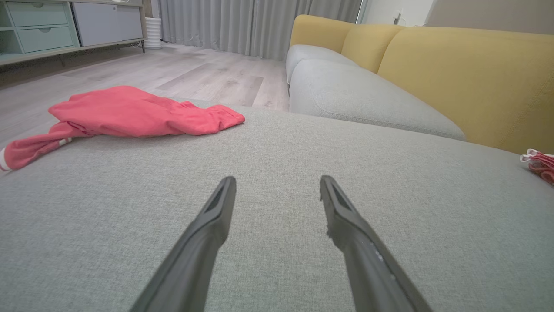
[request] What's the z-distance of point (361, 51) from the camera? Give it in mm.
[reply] 1936 millimeters
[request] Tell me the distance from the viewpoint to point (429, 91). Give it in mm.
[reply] 988 millimeters
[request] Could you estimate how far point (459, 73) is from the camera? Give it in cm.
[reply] 83.7 centimeters
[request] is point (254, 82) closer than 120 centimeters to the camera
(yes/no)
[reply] no
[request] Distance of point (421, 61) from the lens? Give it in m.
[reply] 1.092 meters
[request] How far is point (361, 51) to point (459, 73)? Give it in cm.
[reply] 126.1 centimeters
